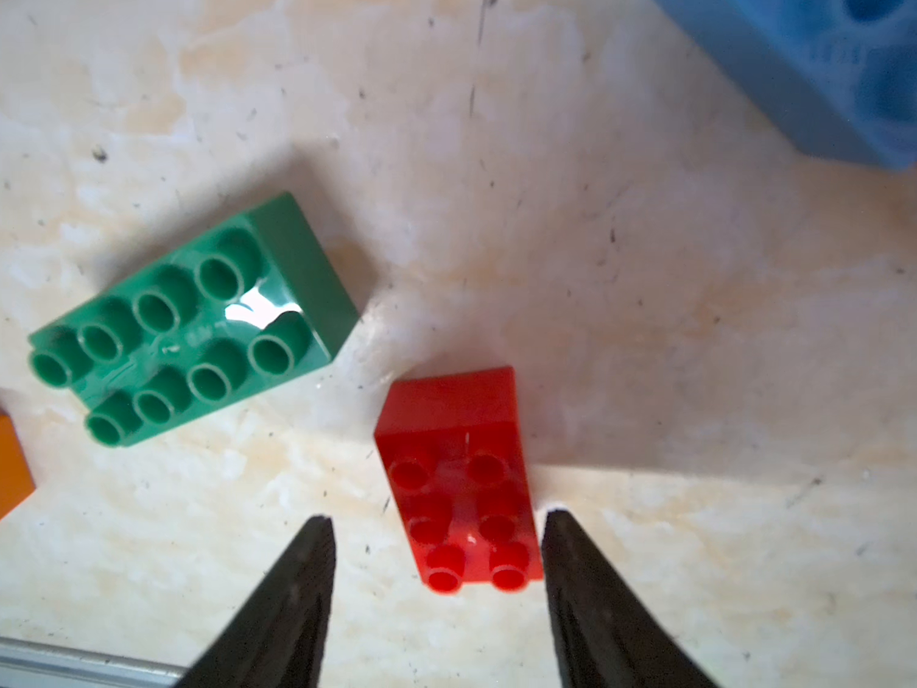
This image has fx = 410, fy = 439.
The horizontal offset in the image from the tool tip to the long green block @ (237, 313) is 3.9 centimetres left.
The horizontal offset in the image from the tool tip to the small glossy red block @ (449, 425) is 0.3 centimetres right.
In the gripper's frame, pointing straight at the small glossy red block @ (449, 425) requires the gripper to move up.
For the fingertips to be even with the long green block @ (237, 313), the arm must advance 1.0 centimetres.
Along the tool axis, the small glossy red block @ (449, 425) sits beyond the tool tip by 0.5 centimetres.
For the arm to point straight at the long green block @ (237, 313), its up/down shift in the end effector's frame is 5.2 centimetres up.
